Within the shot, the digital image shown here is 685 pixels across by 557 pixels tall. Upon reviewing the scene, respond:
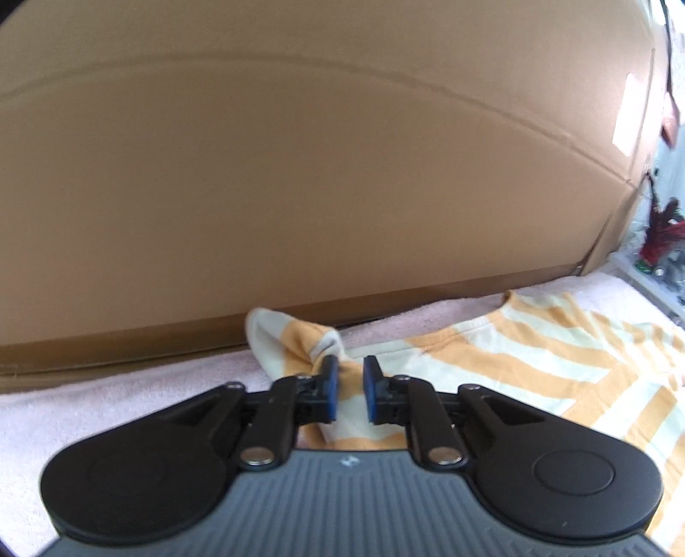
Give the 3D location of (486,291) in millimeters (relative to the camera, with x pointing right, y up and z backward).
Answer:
(129, -6, -290)

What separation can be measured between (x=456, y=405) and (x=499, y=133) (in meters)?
0.173

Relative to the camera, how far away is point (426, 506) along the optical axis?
44mm

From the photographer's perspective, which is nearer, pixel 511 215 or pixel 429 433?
pixel 429 433

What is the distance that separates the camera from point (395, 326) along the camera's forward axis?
205 mm

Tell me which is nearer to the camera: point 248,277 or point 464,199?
point 248,277

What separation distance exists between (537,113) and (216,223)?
22.1 cm

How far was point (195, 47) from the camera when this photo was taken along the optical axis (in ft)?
0.290

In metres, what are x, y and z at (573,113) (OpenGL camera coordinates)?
(0.184, 0.143, -0.190)

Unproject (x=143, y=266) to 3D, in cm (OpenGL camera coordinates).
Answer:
(-10.7, 1.0, -13.7)

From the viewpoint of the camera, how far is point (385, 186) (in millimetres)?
170

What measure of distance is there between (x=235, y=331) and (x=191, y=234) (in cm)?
7.2

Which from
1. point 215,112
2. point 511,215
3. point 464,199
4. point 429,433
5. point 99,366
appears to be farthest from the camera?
point 511,215

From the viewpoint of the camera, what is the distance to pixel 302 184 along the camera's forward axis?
5.91 inches

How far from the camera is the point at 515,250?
27.1 cm

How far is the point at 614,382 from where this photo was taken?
19.2cm

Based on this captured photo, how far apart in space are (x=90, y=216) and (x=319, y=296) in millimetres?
143

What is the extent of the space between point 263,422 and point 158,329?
0.432 feet

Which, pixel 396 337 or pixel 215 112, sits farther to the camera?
pixel 396 337

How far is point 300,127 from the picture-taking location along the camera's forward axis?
5.14 inches

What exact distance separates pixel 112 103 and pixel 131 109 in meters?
0.010

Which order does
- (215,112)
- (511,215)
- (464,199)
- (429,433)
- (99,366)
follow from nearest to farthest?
(429,433)
(215,112)
(99,366)
(464,199)
(511,215)

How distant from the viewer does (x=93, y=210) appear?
0.108 m
